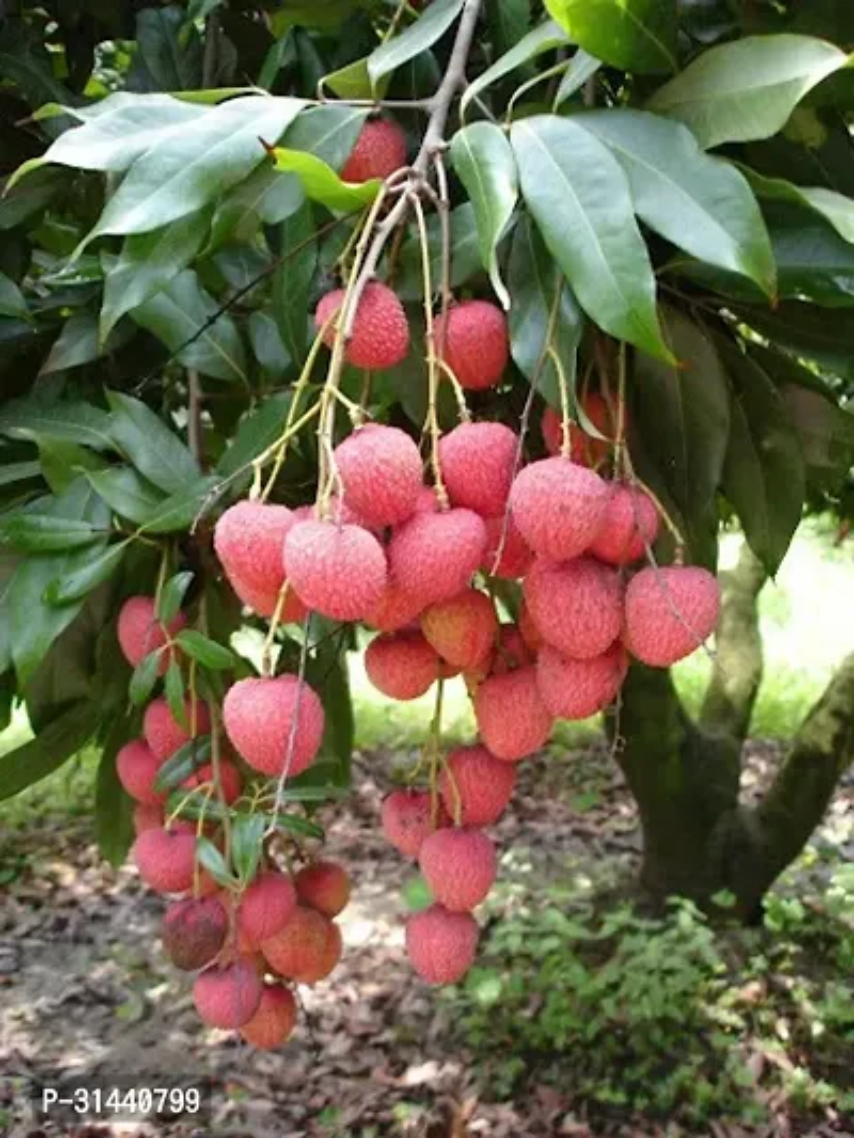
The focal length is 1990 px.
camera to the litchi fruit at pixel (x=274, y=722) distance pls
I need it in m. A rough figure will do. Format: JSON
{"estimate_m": 0.72}
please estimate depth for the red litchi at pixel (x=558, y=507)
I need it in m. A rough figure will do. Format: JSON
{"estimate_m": 0.67}
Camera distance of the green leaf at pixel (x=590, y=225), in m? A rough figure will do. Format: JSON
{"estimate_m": 0.66}
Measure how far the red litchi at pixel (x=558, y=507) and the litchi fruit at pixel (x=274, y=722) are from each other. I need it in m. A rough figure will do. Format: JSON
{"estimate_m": 0.13}
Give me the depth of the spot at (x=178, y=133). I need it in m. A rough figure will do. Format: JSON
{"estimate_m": 0.70}
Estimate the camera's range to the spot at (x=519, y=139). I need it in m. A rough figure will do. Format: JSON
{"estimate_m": 0.69}
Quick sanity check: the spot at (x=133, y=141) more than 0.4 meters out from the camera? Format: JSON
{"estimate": true}
